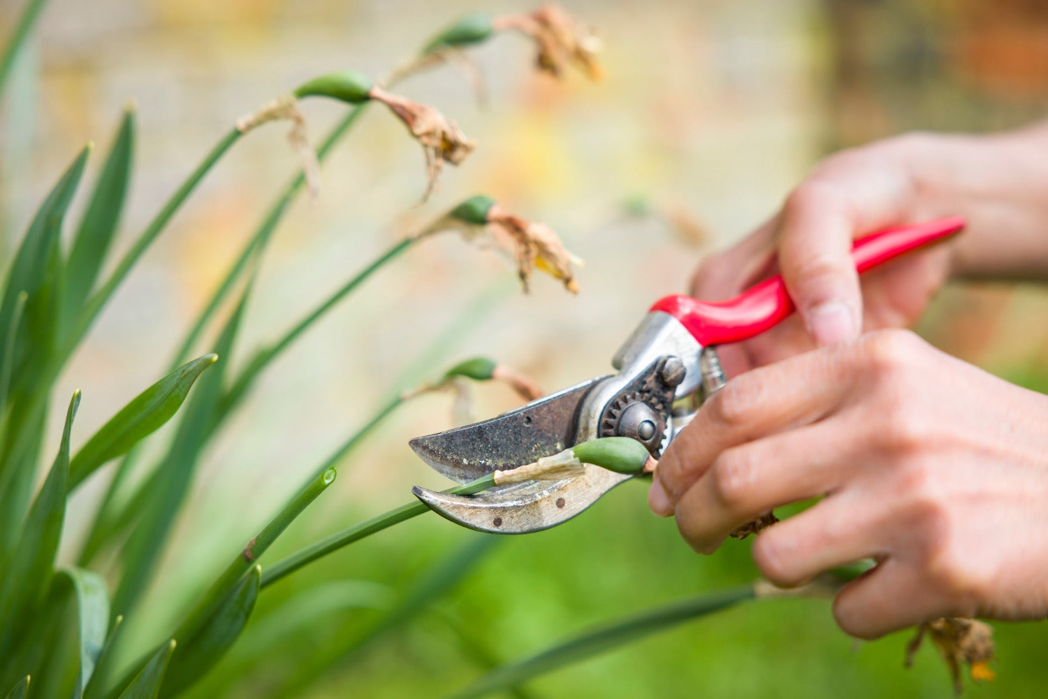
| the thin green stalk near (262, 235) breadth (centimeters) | 0.6 |
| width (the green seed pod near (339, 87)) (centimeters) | 0.8 |
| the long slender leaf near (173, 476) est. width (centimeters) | 1.2 |
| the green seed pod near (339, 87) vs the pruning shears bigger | pruning shears |
